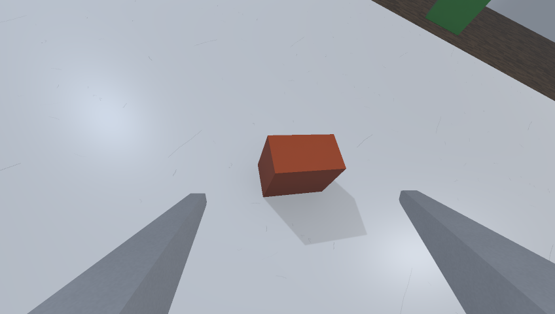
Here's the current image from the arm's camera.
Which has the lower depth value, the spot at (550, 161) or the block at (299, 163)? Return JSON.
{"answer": "block at (299, 163)"}

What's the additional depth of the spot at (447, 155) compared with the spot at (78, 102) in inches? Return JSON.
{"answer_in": 3.3}

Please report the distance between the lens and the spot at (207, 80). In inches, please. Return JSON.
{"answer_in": 10.4}

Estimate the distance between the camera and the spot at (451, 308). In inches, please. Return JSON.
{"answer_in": 7.8}

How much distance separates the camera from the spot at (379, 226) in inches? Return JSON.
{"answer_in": 8.7}

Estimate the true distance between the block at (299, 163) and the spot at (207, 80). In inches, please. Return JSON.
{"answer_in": 6.3}

